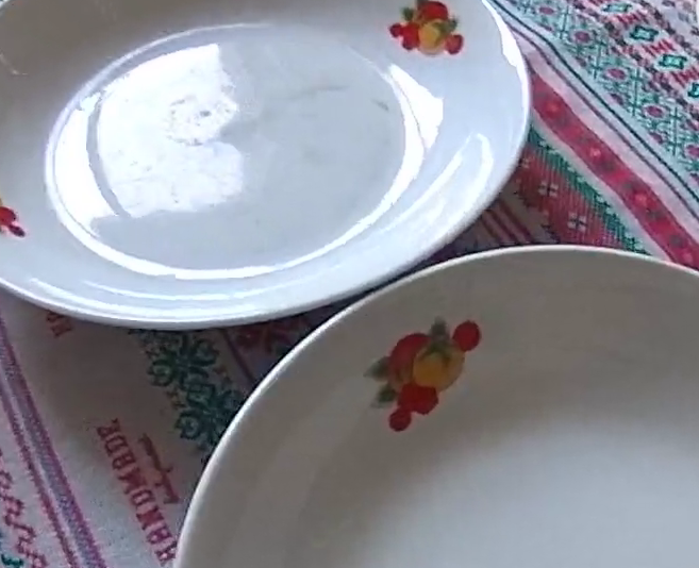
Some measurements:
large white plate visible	YES
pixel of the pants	not in this picture
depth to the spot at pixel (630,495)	17.7cm
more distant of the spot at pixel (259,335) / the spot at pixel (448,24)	the spot at pixel (448,24)
